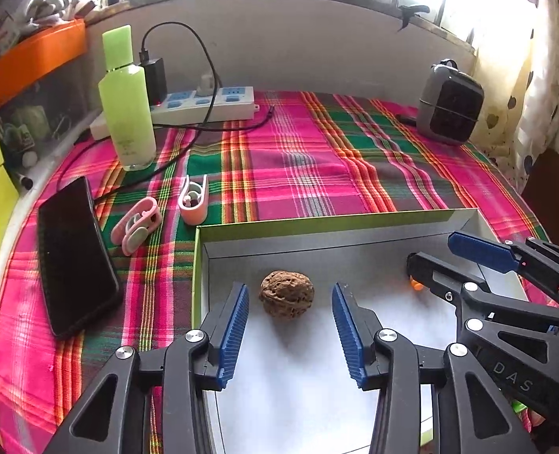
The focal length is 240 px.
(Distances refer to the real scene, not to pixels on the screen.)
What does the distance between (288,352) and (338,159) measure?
20.2cm

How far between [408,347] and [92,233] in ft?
0.721

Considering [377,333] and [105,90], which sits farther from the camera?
[105,90]

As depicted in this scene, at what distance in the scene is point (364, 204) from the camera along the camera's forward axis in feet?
0.698

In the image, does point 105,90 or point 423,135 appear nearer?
point 105,90

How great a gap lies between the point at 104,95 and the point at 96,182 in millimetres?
99

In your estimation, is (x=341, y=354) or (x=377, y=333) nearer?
(x=377, y=333)

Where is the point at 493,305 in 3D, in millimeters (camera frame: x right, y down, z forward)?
(92, 34, 71)

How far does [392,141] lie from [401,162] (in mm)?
54

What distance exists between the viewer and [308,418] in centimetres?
10.4

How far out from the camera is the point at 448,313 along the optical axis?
145 millimetres

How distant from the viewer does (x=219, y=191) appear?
21.0 cm

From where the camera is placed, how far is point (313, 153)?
0.260 metres

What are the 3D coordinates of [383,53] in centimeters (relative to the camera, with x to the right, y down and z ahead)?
(22.5, -38.2, 40.1)

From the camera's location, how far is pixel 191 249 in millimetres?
169

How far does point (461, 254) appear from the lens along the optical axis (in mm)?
139

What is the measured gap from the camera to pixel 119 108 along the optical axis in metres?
0.172
